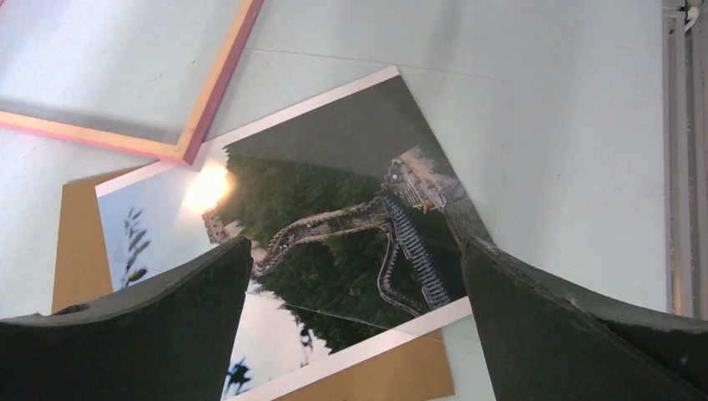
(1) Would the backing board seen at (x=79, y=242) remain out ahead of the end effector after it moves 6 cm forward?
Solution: Yes
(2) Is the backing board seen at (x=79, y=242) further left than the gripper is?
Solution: Yes
